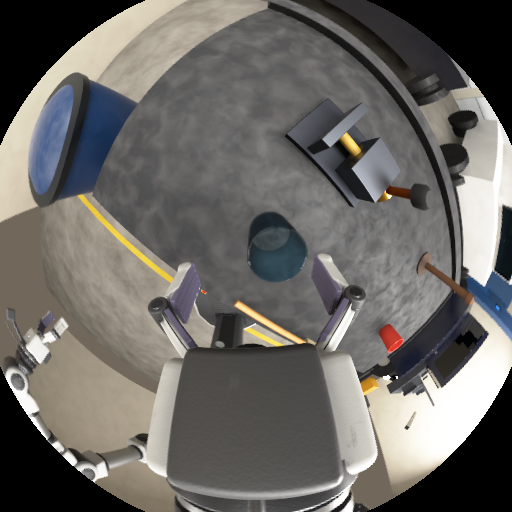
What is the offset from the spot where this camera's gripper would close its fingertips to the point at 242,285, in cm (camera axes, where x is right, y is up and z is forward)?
(-2.8, -5.1, 21.5)

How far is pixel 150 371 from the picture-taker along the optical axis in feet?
7.704

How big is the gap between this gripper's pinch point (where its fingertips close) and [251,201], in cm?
18.0

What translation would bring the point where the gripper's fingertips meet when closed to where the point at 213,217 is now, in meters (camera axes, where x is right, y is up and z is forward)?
(-0.076, 0.081, 0.155)

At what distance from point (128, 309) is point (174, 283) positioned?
7.416 ft

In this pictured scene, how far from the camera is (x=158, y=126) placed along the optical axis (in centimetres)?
21.1

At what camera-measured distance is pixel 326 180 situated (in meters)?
0.264

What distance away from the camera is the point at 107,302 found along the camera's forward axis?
1.589m

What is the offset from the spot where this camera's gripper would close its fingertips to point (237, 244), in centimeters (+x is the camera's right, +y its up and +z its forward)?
(-3.4, 3.3, 17.7)

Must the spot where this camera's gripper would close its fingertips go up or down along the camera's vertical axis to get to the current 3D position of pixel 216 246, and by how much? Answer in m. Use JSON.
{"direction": "up", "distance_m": 0.030}

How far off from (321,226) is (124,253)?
1746 millimetres

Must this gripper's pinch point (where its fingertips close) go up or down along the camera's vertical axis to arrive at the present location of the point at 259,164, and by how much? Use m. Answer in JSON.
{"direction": "up", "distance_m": 0.166}

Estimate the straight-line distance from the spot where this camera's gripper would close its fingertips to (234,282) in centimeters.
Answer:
22.1

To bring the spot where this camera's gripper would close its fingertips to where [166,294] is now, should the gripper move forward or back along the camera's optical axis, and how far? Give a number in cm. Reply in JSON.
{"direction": "back", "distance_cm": 3.8}

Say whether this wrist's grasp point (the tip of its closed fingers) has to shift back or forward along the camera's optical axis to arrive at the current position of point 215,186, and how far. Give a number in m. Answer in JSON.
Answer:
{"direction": "forward", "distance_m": 0.132}

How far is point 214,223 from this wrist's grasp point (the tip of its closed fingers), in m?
0.190

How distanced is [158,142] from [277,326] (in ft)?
1.572

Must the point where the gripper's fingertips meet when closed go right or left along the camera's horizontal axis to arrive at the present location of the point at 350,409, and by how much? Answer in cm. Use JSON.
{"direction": "right", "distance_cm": 2.9}

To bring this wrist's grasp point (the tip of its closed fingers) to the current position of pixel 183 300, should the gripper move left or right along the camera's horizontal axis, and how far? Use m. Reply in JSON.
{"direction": "left", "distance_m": 0.048}

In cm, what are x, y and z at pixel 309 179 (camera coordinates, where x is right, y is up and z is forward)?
(9.4, 13.5, 26.5)
